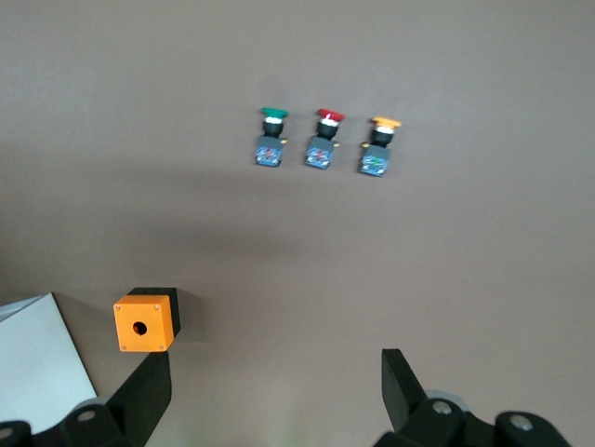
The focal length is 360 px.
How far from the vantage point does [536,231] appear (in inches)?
20.94

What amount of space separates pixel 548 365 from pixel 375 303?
30.5cm

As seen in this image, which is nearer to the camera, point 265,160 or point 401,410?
point 401,410

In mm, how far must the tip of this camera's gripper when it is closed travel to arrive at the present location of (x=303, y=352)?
462

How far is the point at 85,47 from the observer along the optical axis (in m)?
0.503

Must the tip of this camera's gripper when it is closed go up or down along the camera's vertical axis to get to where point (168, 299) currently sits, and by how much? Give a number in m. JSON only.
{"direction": "down", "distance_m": 0.055}

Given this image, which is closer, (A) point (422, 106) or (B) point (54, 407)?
(A) point (422, 106)

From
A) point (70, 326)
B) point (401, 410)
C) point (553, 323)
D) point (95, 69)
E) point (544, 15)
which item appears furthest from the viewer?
point (70, 326)

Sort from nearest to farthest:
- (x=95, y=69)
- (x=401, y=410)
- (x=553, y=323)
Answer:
(x=401, y=410), (x=95, y=69), (x=553, y=323)

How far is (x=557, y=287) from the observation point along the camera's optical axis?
55.0 centimetres

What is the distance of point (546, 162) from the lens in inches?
20.00

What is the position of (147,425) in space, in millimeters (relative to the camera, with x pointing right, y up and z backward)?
(-55, -73, -130)

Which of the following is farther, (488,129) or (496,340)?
(496,340)

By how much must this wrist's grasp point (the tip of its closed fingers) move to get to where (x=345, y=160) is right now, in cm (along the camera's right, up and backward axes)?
(7.7, 15.3, -35.9)

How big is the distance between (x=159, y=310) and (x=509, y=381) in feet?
1.887

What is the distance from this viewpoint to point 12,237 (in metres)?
0.576

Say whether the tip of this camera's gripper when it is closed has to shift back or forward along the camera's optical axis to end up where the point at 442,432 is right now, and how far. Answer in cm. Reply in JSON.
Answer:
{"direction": "back", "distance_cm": 7.0}

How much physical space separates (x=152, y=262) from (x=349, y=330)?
335 millimetres

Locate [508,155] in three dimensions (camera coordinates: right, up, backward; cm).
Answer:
(29.7, 9.9, -50.8)

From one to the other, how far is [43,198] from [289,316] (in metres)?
0.430

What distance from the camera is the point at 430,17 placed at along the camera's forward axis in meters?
0.472

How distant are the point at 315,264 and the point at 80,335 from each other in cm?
42.4

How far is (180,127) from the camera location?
52.2 cm

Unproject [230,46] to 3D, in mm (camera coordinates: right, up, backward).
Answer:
(-96, 246, -493)

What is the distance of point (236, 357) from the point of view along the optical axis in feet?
1.993

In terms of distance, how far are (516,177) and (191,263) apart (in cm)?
50.4

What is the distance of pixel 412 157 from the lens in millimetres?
517
